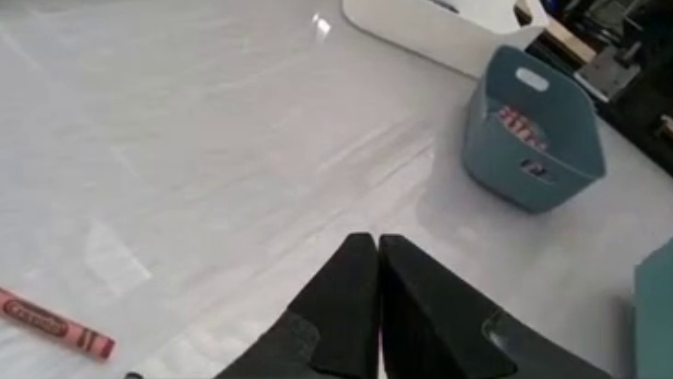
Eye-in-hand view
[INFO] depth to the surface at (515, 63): 600 mm.
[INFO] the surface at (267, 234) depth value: 365 mm.
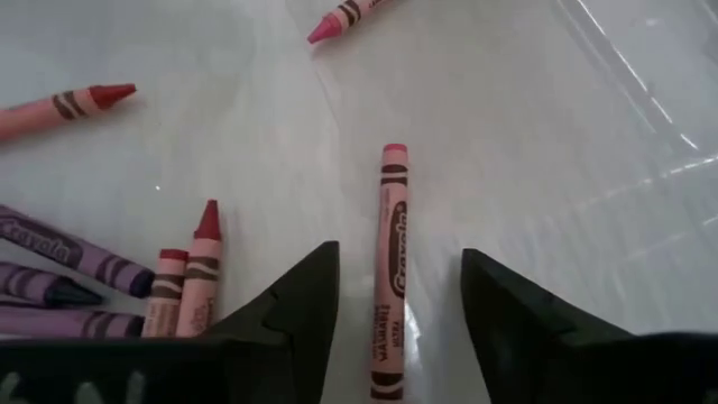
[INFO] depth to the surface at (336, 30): 133 mm.
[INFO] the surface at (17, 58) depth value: 126 mm.
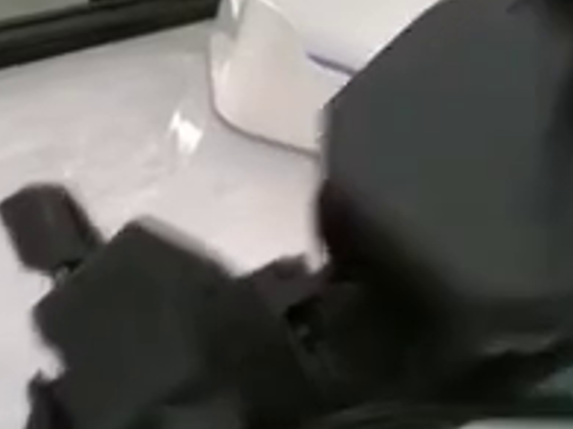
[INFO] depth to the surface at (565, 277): 176 mm.
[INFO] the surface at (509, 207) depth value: 178 mm.
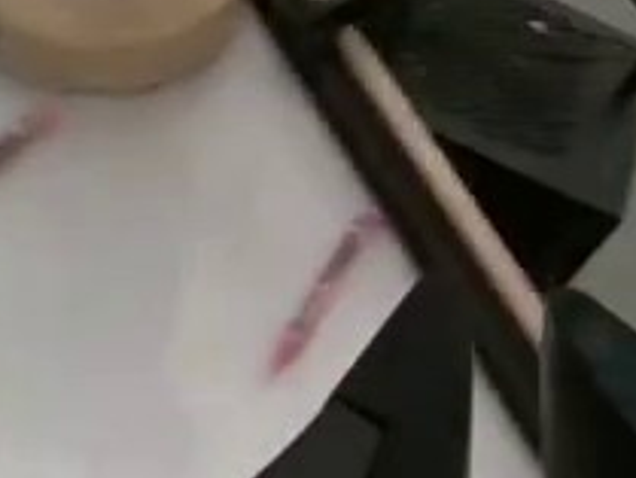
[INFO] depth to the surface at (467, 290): 433 mm.
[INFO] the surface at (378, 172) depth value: 456 mm.
